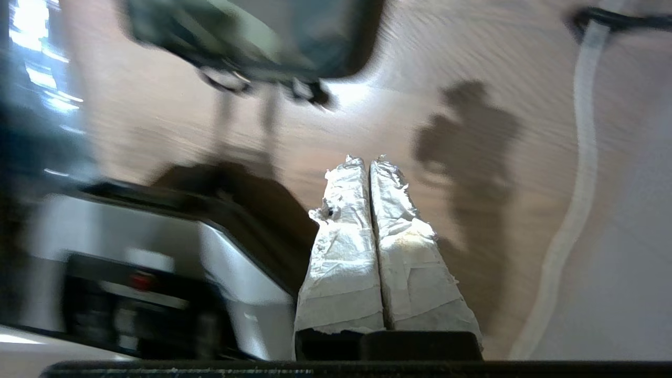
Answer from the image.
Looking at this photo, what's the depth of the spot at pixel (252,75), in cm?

48.9 cm.

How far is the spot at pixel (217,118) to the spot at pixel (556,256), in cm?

74.5 cm.

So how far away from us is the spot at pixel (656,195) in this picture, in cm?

52.5 cm.

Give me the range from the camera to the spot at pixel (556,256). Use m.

0.689 m.

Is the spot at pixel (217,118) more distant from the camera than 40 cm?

Yes.

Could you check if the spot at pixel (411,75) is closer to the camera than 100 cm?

Yes.

